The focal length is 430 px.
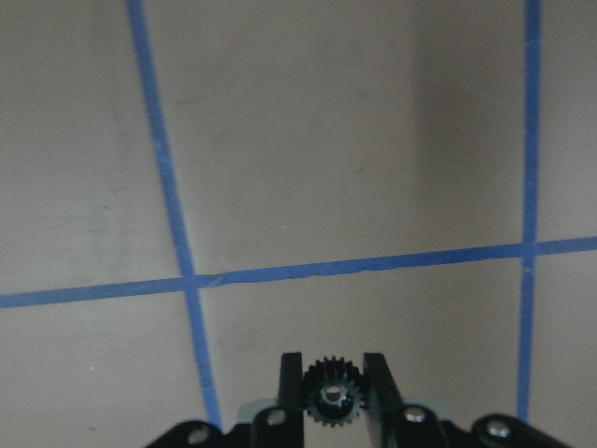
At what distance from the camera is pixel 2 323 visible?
0.304 metres

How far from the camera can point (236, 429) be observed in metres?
0.124

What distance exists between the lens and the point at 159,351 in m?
0.314

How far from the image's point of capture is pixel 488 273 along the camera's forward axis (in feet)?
1.007

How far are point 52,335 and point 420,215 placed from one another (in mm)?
272

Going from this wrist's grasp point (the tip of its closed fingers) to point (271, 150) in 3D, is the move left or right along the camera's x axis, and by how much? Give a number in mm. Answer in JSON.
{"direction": "left", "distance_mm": 30}

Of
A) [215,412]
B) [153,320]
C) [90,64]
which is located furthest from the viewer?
[215,412]

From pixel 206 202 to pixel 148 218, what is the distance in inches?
1.59

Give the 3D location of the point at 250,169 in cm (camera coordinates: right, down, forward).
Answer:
(-3.3, -3.6, 28.2)

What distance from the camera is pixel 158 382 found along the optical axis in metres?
0.320

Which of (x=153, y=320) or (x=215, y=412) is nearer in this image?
(x=153, y=320)

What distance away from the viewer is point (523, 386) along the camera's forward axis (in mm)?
332

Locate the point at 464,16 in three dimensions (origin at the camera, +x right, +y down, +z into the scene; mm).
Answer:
(99, -126, 263)

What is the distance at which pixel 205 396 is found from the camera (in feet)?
1.066

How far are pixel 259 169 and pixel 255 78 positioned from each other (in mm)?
56

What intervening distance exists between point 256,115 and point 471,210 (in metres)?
0.157

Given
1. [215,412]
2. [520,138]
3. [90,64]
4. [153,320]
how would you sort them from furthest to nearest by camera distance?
[215,412] > [153,320] > [520,138] > [90,64]

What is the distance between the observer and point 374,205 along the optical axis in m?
0.292

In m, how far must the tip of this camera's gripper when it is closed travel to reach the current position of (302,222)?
0.145

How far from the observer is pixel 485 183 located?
11.42 inches

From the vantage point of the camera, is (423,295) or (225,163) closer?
(225,163)

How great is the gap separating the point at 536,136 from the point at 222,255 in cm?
22.2

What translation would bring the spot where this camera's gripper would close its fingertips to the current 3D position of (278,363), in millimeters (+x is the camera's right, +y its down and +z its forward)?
(-28, 45, 160)

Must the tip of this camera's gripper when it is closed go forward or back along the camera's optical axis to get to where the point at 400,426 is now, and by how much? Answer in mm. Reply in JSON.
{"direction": "back", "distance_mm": 51}

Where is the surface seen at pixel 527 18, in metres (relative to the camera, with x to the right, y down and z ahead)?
(0.139, -0.126, 0.264)

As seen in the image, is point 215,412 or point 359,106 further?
point 215,412

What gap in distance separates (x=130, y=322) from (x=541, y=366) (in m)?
0.307
